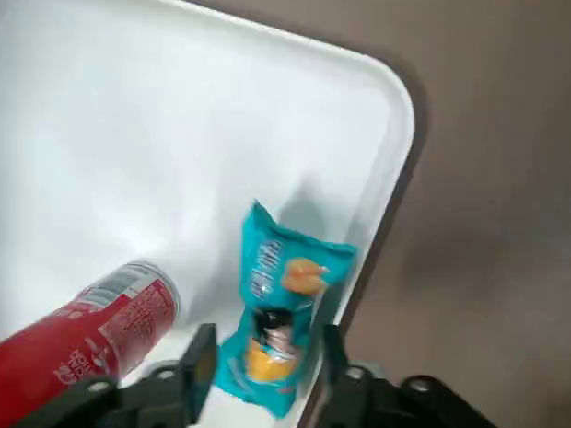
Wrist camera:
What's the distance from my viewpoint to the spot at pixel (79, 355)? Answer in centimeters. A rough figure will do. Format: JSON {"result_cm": 16}
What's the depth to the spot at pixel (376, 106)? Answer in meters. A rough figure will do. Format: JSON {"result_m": 0.18}
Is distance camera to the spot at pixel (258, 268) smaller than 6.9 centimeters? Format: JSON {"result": false}
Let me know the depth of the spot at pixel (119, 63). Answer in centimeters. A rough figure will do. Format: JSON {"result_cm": 20}
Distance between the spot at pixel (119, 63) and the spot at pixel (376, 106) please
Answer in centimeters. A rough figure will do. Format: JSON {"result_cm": 14}
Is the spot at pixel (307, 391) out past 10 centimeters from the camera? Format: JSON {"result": true}
